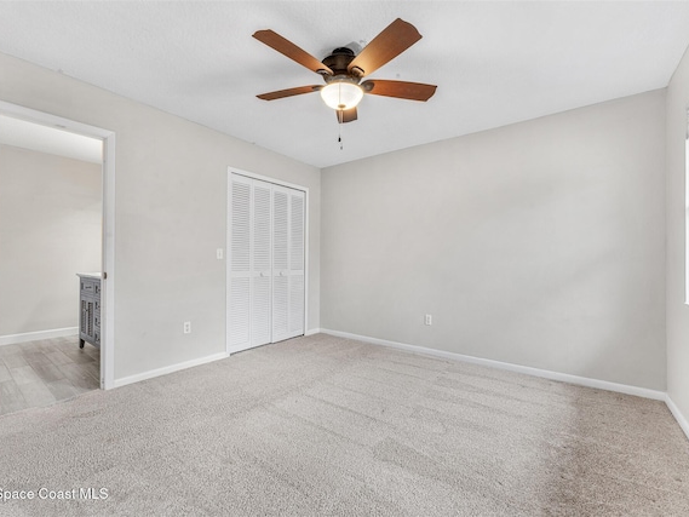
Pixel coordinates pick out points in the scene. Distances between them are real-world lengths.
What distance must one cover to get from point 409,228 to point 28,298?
204 inches

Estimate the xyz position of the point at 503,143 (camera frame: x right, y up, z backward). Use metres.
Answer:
(1.65, 1.21, -3.48)

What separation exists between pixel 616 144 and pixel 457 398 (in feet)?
8.50

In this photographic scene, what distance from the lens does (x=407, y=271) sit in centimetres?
417

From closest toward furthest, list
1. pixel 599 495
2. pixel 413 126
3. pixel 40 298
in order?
pixel 599 495 < pixel 413 126 < pixel 40 298

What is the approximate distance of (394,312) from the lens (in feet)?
14.0

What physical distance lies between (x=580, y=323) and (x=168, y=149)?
425 cm

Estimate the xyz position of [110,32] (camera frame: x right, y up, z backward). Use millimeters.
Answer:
(-1480, 1431, -2002)

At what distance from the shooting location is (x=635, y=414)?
247 cm

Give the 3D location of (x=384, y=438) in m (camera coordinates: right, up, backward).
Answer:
(0.25, -1.14, -2.07)

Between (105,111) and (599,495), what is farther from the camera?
(105,111)

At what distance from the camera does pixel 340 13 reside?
186 cm

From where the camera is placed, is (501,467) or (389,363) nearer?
(501,467)

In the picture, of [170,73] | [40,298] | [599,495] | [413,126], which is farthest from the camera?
[40,298]

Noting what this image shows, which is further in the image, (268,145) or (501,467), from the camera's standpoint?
(268,145)

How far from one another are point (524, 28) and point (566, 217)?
5.86ft

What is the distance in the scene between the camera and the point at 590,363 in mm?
3019

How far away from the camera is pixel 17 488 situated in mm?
1536

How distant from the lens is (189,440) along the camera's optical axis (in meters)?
1.99

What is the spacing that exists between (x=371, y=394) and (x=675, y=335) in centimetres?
231

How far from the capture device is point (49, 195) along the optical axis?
174 inches

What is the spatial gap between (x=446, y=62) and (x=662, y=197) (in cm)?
211

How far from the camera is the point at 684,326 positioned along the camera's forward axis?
228cm
